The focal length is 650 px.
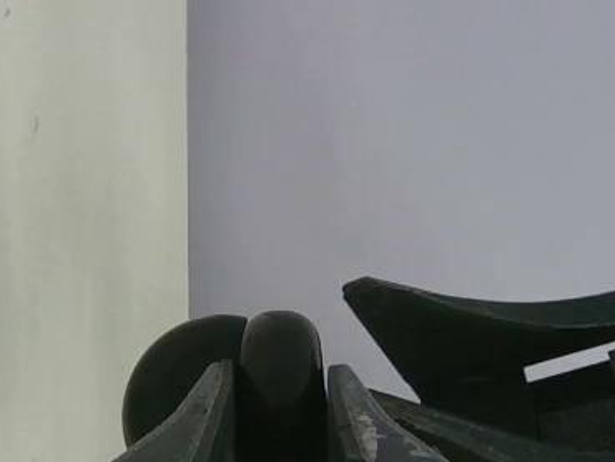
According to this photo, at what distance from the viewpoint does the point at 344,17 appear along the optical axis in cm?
74.9

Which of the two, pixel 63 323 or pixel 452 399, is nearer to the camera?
pixel 452 399

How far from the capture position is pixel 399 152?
2.496ft

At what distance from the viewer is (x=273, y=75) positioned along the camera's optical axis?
0.76m

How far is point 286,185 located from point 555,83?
12.67 inches

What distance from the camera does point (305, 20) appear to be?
75.2 cm

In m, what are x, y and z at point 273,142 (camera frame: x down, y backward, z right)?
(-0.102, -0.768, -0.040)

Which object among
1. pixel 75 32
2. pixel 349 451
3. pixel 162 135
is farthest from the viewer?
pixel 162 135

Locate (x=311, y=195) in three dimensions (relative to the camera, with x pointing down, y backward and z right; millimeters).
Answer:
(-41, -772, 4)

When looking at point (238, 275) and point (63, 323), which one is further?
point (238, 275)

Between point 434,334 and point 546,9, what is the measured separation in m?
0.58

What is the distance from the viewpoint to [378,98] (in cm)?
75.6

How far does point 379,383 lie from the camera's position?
783 mm

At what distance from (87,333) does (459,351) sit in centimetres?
25.2

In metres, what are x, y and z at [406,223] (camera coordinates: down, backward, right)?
(-0.007, -0.769, 0.115)

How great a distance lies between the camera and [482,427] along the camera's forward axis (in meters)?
0.22

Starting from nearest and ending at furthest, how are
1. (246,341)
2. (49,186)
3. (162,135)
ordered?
(246,341) → (49,186) → (162,135)

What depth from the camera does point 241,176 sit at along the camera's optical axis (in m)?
0.77

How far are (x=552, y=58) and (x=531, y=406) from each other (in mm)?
566

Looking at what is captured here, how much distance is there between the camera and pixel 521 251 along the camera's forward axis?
76.2cm

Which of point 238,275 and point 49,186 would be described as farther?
point 238,275

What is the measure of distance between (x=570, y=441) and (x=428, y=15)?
59.0cm

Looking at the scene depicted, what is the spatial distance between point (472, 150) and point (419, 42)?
0.14 metres
